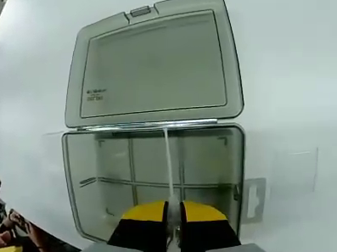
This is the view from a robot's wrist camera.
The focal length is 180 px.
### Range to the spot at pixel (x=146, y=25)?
0.16 meters

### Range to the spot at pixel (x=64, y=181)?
0.22 meters

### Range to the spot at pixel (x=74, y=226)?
0.22 meters

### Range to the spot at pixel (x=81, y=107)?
0.17 meters

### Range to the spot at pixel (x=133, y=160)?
0.18 meters

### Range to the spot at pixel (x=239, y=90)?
0.12 meters

